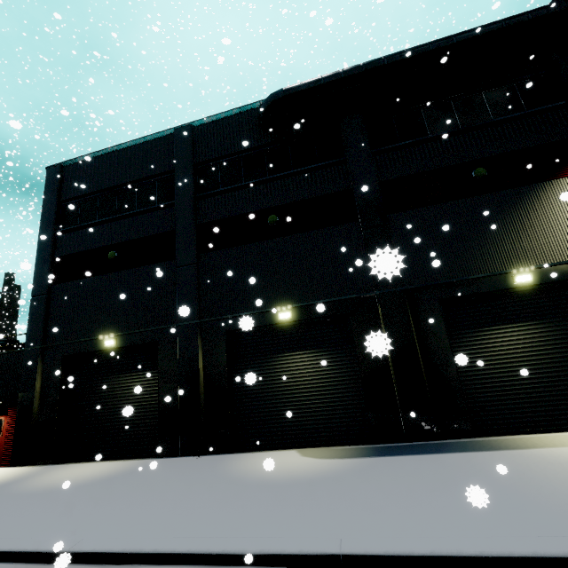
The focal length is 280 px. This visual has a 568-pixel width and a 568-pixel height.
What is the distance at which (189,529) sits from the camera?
545 centimetres

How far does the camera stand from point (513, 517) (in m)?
4.62

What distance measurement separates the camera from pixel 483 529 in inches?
174

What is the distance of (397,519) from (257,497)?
10.1 feet

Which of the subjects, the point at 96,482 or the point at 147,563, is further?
the point at 96,482

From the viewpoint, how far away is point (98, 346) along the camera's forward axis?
12625 millimetres

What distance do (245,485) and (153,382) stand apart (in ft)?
22.0

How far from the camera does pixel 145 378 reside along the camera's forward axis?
12109mm

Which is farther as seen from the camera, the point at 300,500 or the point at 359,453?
the point at 359,453

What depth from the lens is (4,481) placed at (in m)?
10.1

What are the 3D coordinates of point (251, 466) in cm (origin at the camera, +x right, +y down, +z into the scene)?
(-97, 547, 852)

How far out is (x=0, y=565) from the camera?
17.6 ft

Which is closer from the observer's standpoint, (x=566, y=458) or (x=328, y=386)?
(x=566, y=458)

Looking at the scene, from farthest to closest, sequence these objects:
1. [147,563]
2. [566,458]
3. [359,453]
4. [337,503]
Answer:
1. [359,453]
2. [566,458]
3. [337,503]
4. [147,563]

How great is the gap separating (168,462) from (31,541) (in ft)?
14.8

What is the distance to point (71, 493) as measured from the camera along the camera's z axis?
8.16m

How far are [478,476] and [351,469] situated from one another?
9.35ft

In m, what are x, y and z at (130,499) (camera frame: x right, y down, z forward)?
(-3.91, 5.46, 7.21)

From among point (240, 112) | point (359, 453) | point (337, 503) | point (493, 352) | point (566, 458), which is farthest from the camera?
point (240, 112)

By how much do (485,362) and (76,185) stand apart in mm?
19070

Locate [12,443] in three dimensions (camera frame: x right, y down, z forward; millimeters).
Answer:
(-11665, 6854, 12219)

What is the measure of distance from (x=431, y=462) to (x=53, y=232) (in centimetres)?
1879

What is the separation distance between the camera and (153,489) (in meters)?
7.66
